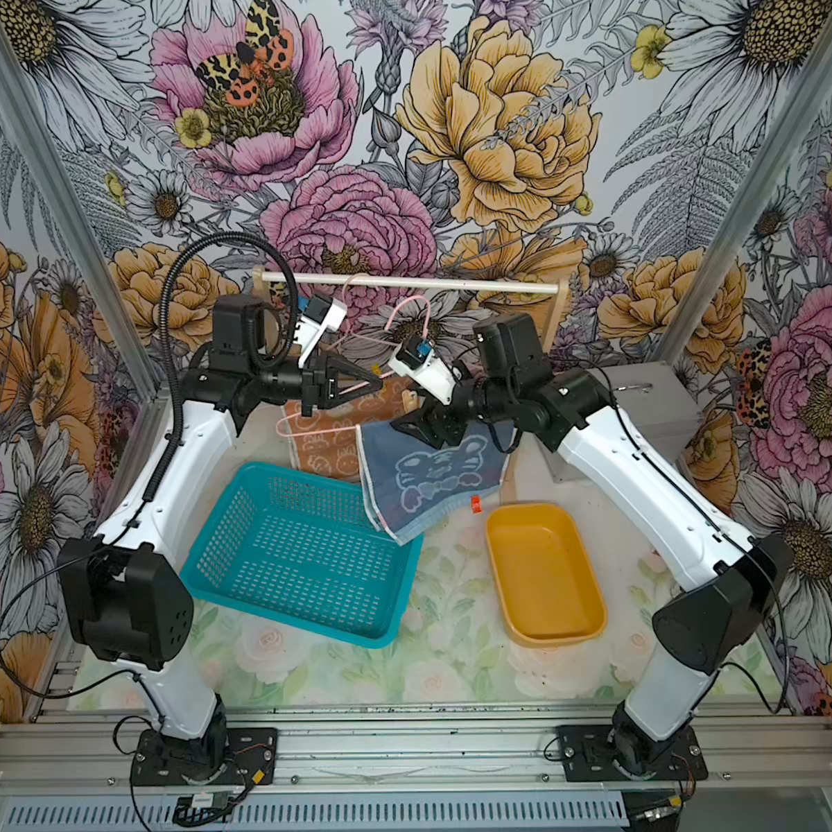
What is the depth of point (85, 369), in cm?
101.7
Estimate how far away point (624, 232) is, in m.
0.992
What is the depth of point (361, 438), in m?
0.768
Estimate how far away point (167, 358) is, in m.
0.567
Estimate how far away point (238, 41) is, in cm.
76.8
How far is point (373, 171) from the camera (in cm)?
90.7
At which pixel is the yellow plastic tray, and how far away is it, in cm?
(547, 580), 92.3 cm
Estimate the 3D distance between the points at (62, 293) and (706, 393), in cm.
125.1
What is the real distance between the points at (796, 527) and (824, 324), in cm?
32.1
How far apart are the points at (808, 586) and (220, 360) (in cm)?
94.5
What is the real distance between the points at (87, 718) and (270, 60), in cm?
102.9
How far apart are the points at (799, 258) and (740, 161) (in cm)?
19.7
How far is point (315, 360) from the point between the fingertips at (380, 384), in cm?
9.3
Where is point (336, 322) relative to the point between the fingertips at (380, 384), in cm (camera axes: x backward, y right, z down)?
4.9, -5.3, -7.2
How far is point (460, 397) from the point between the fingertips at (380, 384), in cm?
10.9
